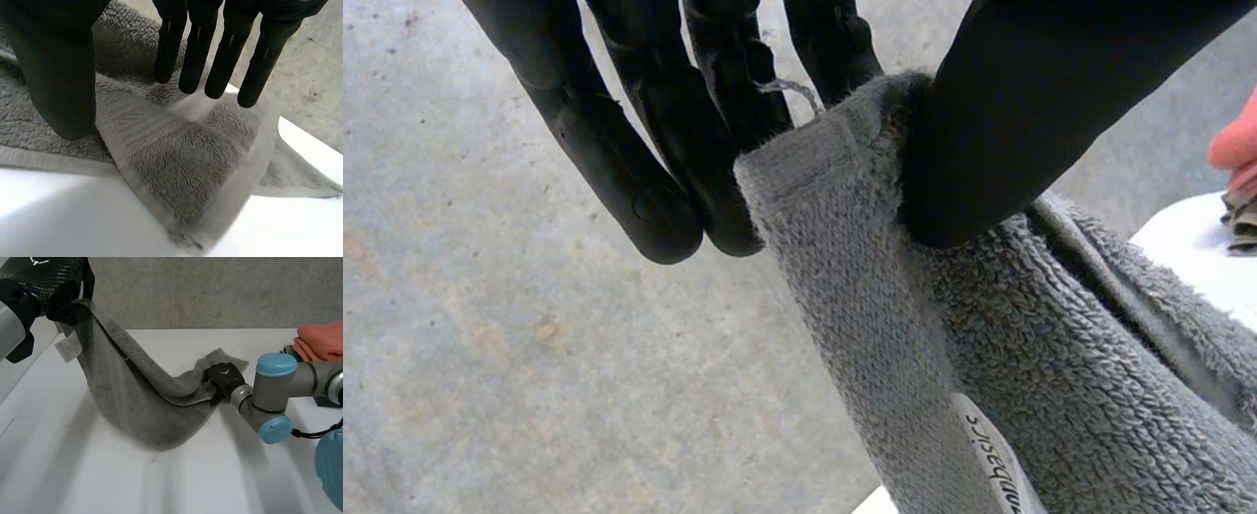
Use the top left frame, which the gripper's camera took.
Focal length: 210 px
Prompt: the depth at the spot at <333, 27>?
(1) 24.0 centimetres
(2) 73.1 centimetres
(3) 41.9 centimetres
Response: 3

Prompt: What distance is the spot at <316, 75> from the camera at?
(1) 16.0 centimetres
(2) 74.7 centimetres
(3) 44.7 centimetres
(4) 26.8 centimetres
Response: 3

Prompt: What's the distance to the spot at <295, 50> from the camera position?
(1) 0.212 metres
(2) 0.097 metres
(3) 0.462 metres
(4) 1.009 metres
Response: 3

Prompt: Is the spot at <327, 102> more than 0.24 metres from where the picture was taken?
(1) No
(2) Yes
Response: 2

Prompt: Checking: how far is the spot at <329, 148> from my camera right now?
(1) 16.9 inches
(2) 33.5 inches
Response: 1

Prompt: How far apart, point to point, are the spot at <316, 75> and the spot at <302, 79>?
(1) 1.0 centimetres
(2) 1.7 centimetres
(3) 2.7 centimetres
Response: 3

